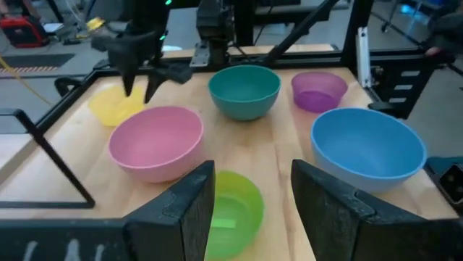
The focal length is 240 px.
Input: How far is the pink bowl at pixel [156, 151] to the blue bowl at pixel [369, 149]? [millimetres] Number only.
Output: 359
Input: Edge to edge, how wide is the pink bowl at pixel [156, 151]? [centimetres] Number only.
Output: 14.1
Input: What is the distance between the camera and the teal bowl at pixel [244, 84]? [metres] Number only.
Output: 0.533
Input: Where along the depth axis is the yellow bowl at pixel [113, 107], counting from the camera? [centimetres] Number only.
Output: 55.4
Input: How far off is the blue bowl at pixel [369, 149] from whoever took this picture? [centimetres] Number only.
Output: 38.2
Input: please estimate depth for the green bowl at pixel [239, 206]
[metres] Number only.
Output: 0.334
